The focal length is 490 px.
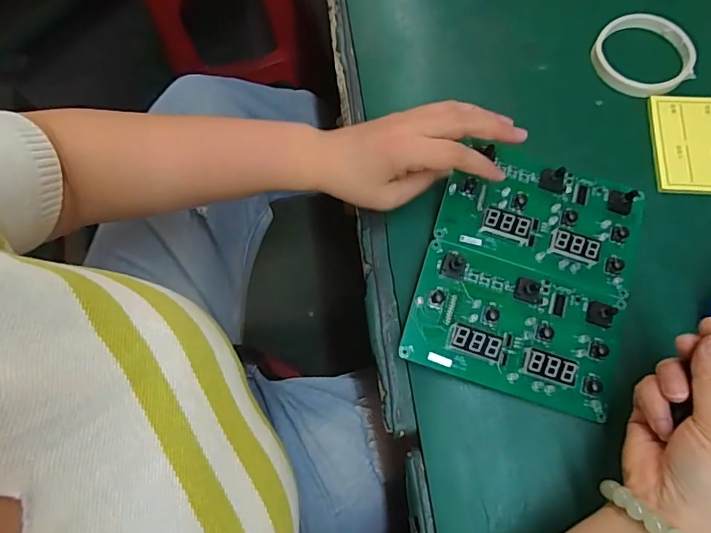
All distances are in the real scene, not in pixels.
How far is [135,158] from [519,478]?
1.218 feet

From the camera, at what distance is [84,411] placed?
0.209 metres

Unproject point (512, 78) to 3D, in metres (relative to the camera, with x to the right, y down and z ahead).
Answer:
(0.154, -0.184, 0.479)

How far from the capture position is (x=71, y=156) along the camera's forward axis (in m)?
0.343

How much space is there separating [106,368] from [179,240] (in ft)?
1.127

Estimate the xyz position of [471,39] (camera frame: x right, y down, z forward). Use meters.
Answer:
(0.116, -0.227, 0.490)

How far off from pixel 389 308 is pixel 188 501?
0.230 metres

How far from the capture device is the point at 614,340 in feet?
1.283

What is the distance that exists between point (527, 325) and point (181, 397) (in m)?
0.265

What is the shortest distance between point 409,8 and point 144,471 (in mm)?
491

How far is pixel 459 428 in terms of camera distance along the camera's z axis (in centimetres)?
38.9

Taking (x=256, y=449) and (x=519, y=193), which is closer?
(x=256, y=449)

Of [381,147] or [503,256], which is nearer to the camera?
[381,147]

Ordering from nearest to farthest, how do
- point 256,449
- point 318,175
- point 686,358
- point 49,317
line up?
point 49,317
point 256,449
point 686,358
point 318,175

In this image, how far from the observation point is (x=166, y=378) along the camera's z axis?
25.2cm

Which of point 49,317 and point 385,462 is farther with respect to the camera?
point 385,462

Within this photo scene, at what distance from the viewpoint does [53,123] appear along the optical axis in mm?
344

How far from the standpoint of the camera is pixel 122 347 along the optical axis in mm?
241

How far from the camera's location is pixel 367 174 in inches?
14.64

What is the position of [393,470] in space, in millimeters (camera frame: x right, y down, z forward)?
(42, 224, 537)

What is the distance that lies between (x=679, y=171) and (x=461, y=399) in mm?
284

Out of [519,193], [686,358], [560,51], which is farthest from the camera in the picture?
[560,51]

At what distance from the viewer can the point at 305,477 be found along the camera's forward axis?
1.681 feet
